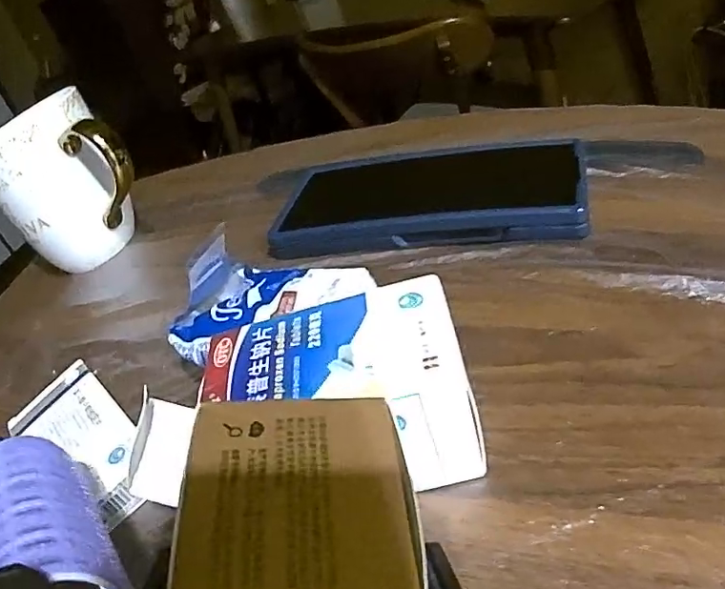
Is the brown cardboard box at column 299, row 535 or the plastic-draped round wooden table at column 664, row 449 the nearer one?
the brown cardboard box
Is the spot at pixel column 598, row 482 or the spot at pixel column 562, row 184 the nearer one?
the spot at pixel column 598, row 482
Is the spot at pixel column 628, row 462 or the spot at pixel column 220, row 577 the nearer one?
the spot at pixel column 220, row 577
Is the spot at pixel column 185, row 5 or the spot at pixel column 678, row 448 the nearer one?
the spot at pixel column 678, row 448
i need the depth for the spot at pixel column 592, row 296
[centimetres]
approx. 22.3 cm
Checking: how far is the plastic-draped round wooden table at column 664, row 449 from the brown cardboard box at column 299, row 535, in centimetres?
approx. 12.3 cm
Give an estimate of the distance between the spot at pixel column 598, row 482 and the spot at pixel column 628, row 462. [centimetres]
approx. 1.2 cm
